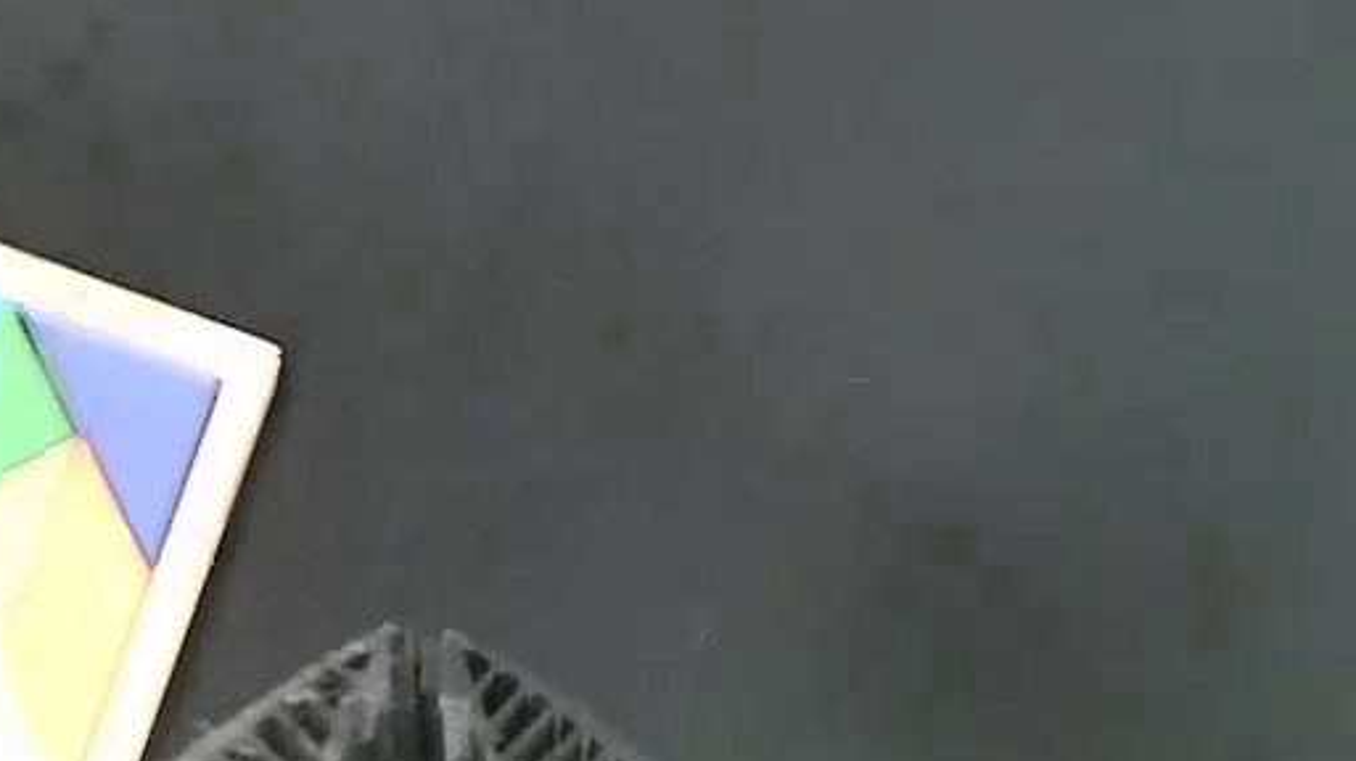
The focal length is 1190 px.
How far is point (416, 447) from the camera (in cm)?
29.2
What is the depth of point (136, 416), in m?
0.281
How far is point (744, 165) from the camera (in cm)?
30.6
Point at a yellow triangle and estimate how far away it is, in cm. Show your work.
Location: (67, 627)
Edges: (30, 743), (110, 495)
Size in the image = √((110 − 30)² + (743 − 495)²) = 261 px
Physical size ≈ 6.0 cm
Depth = focal length × physical size / size in the image = 1190 × 6.0 / 261 = 27.4 cm
